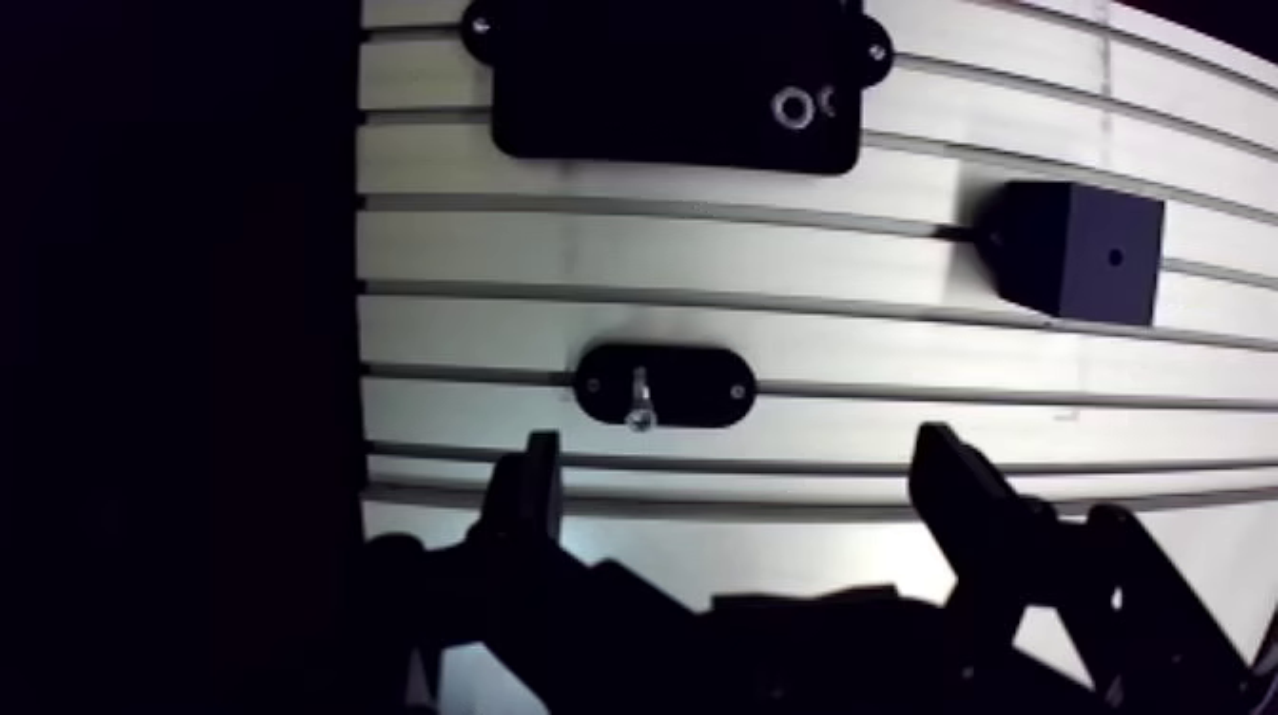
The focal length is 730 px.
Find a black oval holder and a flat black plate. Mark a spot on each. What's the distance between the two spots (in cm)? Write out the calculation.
Black oval holder: pixel (668, 386), depth ≈ 40.7 cm
Flat black plate: pixel (666, 78), depth ≈ 37.5 cm
Offset across the image ≈ 16.8 cm
Depth offset = 40.7 - 37.5 = 3.2 cm
Straight-line distance = sqrt(offset across the image^2 + depth offset^2) = sqrt(16.8^2 + 3.2^2) = 17.1 cm
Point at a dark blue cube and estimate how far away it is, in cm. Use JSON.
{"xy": [1079, 248], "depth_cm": 32.9}
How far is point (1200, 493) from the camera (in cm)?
43.7
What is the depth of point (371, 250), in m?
0.406
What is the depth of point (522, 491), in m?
0.139
